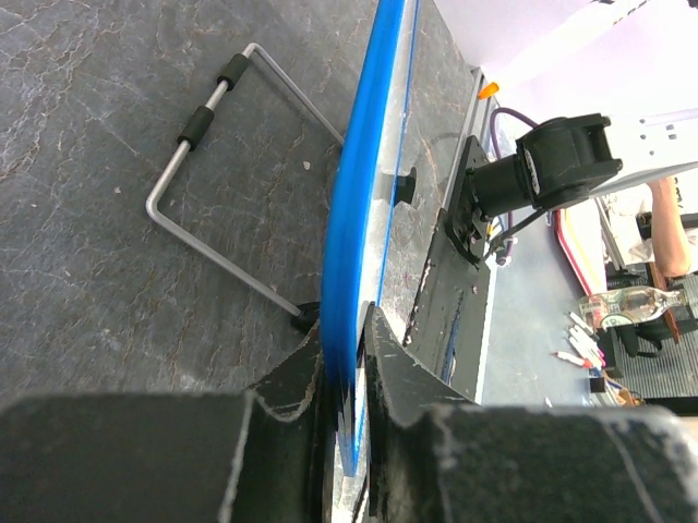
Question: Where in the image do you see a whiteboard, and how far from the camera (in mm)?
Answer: (354, 218), 85 mm

